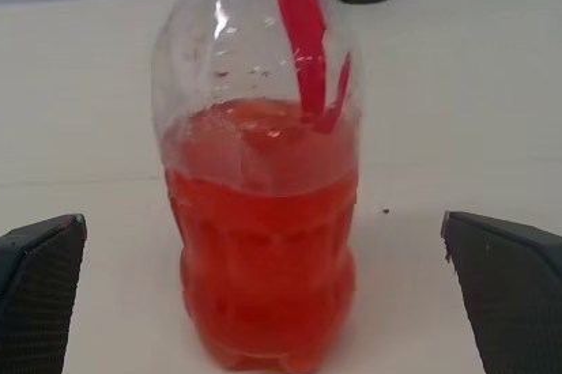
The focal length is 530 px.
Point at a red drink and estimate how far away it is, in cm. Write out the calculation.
Location: (244, 278)
Endpoints: (183, 237), (347, 237)
Apparent size = 347 − 183 = 164 px
True size ≈ 5.3 cm
Distance = focal length × true size ÷ apparent size = 530 × 5.3 ÷ 164 = 17.1 cm
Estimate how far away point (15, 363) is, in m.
0.069
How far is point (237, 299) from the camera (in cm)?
17.0
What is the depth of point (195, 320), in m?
0.187
